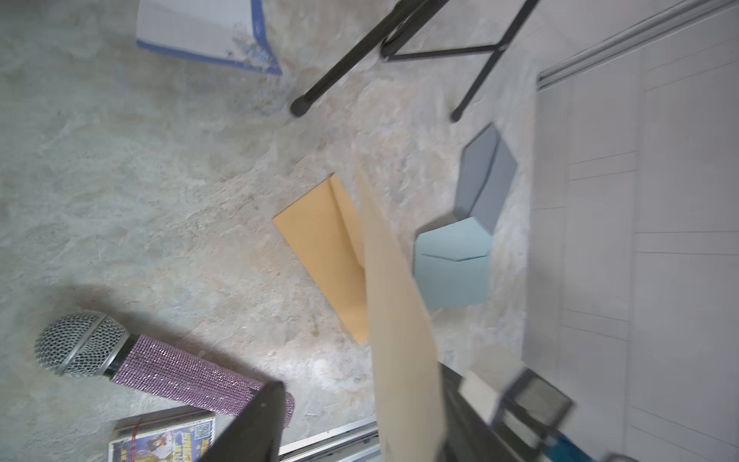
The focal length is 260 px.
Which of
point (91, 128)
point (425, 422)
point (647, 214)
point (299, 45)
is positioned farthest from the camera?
point (647, 214)

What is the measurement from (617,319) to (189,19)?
0.870 m

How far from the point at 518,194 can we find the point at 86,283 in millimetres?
723

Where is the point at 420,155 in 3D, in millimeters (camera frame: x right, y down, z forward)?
(105, -139, 438)

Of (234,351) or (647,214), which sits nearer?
(234,351)

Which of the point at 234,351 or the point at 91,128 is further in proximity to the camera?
the point at 234,351

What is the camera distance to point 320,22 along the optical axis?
34.2cm

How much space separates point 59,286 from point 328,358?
284 mm

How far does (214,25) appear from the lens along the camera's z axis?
27.9 cm

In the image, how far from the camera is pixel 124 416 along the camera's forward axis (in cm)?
25.1

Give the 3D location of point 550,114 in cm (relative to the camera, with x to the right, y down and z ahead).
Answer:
(49.9, -31.4, 67.2)

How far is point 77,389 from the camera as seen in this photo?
23.3cm

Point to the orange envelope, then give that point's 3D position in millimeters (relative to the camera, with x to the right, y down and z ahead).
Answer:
(320, 243), at (-53, 2, 349)

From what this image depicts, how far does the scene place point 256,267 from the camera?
0.310m

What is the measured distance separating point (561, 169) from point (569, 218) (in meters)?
0.119

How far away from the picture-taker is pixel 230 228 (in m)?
0.294

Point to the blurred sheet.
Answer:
[399,340]

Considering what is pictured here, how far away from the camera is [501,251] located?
56.4cm

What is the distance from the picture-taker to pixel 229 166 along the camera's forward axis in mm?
292
